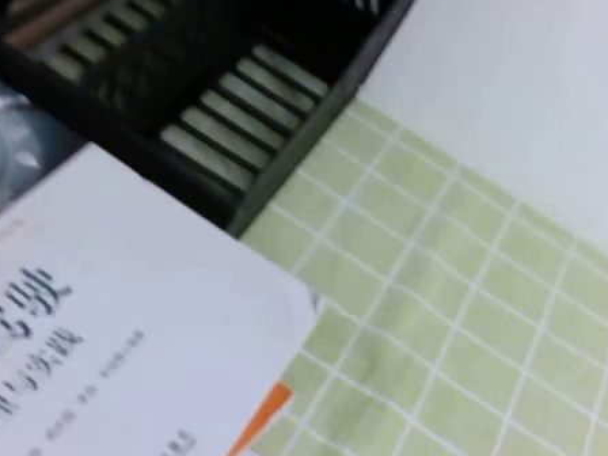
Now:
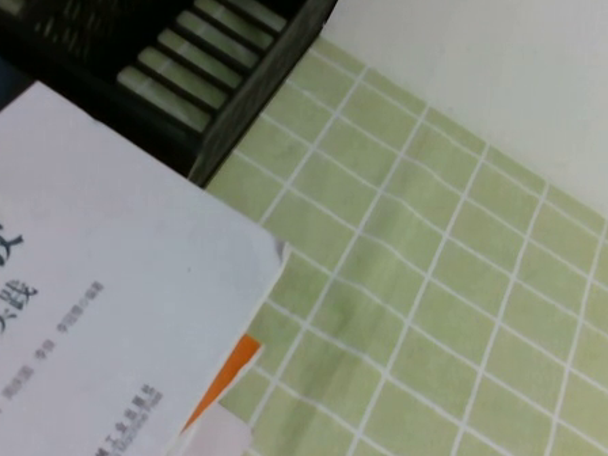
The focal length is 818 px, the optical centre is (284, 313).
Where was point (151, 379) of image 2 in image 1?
[186, 424]
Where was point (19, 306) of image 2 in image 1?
[64, 352]
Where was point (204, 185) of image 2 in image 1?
[239, 236]
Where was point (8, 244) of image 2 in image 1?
[57, 294]
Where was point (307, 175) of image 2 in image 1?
[339, 226]
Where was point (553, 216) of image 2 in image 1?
[581, 269]
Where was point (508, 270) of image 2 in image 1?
[535, 321]
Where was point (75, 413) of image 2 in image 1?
[113, 454]
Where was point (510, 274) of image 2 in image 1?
[538, 325]
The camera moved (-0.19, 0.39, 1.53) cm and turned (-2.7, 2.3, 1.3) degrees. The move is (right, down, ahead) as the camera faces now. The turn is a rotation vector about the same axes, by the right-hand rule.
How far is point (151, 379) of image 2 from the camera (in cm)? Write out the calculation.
Match in image 1: (186, 424)
Lens distortion: small
With the camera's turn undone = (186, 424) rotated by (2.7, -2.3, -1.3) degrees = (155, 388)
Parallax in y = 388 - 379 = 9 px, too small to triangulate
Estimated depth: about 24.2 cm
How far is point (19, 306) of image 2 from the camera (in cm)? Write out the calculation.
Match in image 1: (64, 352)
Lens distortion: small
With the camera's turn undone = (64, 352) rotated by (2.7, -2.3, -1.3) degrees = (29, 319)
Parallax in y = 319 - 306 = 13 px
Pixels from centre = 319 - 313 = 6 px
Depth = (focal length * move down - pixels from centre * move ahead) / parallax = (818 * 0.39 - 6 * 1.53) / 13 = (319.02 - 9.18) / 13 = 309.84 / 13 = 23.8 cm
